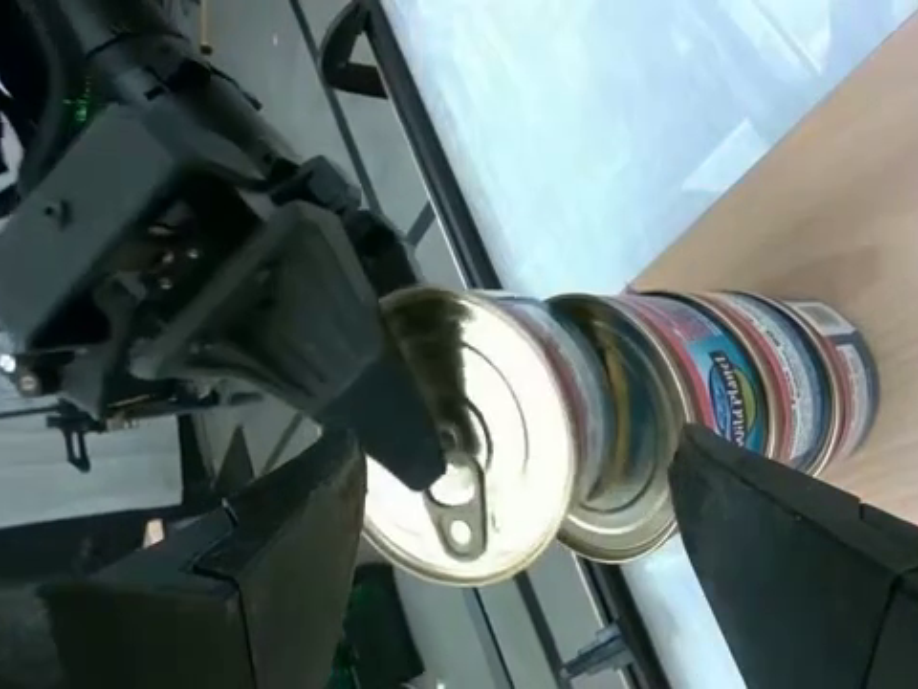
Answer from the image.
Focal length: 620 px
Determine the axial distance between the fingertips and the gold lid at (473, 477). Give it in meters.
0.046

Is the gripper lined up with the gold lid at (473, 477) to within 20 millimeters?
no

